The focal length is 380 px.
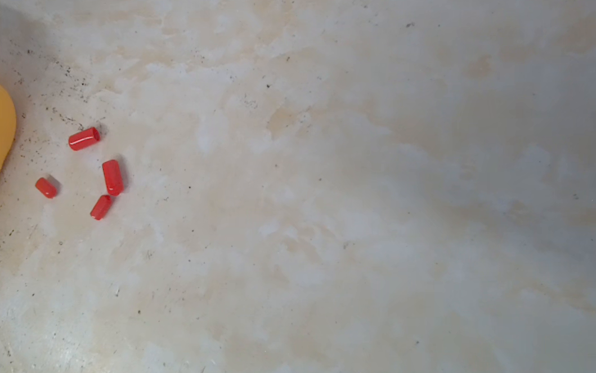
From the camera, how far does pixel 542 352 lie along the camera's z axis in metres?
0.230

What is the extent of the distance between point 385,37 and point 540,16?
8.0 centimetres

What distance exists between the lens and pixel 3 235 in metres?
0.259

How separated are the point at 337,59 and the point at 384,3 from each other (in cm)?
4.4

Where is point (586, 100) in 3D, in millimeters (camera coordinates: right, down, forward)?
(146, -44, 245)

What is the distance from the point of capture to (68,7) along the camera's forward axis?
280 millimetres

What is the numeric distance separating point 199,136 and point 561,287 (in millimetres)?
213

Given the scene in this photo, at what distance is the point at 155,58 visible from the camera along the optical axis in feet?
0.880

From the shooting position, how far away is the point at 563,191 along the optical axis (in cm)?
23.9

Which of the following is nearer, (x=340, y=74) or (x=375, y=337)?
(x=375, y=337)

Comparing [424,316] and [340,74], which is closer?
[424,316]

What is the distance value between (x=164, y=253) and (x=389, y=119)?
166mm

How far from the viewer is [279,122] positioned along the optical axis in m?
0.255

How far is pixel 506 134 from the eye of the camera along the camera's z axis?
24.5 cm

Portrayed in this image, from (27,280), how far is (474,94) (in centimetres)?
32.6

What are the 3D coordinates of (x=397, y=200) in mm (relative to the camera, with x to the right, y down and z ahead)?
(54, 7, 244)

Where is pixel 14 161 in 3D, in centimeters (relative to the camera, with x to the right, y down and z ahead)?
(-23.3, -1.8, 26.6)

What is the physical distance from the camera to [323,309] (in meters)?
0.238

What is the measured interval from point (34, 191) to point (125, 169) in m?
0.084

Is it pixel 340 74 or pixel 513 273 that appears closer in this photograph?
pixel 513 273

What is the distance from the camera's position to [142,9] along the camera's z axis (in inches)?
10.79
